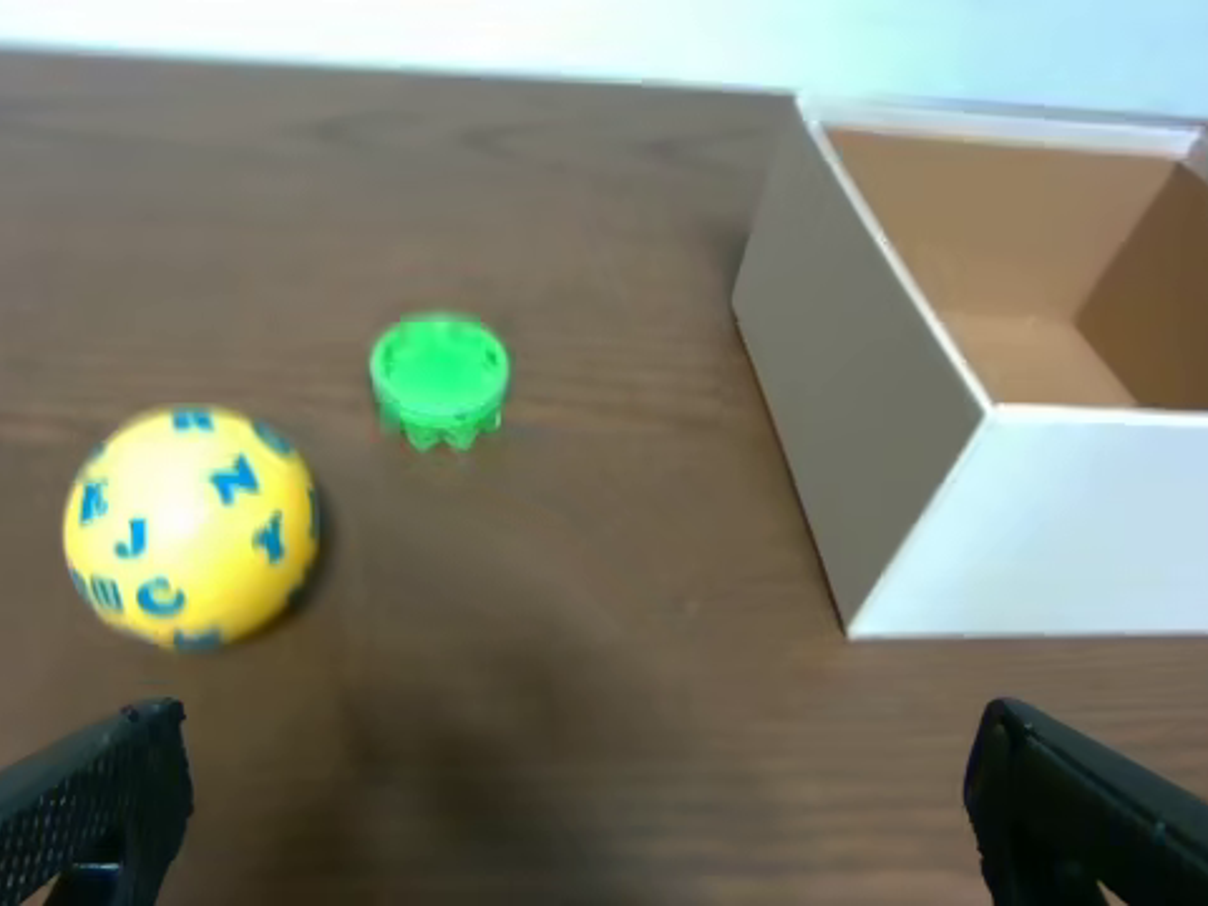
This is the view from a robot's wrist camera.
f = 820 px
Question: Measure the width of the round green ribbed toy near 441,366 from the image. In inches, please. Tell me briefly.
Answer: The round green ribbed toy near 441,366 has a width of 1.9 inches.

